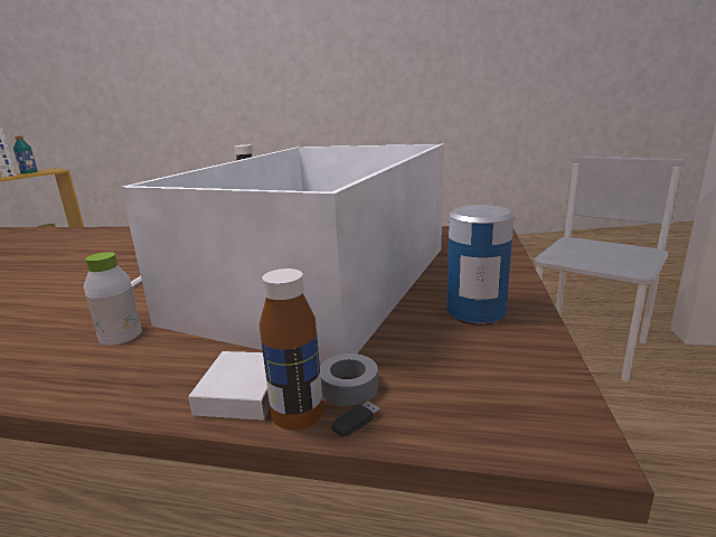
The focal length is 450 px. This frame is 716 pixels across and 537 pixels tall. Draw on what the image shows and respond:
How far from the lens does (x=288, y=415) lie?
0.35 m

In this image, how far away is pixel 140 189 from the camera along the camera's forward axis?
465mm

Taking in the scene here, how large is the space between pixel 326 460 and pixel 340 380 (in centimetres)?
6.8

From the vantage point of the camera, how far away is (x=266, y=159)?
2.324 feet

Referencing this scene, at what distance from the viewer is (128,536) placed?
1.29m

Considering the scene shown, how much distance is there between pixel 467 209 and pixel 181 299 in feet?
1.09

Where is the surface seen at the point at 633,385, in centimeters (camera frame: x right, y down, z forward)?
(111.7, 47.6, 191.7)

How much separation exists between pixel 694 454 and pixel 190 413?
5.845ft

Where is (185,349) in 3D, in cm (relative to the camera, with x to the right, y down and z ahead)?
(-18.9, 8.8, 47.9)

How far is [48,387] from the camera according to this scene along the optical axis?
16.51 inches

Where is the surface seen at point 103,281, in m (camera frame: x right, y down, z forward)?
(-0.278, 0.014, 0.473)

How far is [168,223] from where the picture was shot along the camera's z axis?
1.526 ft

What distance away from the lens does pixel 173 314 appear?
1.679ft

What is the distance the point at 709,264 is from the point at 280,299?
233.9 cm

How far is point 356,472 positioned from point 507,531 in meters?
1.20

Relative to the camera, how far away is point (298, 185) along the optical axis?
2.636 ft

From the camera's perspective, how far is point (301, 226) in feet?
1.31

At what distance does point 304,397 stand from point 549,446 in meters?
0.18
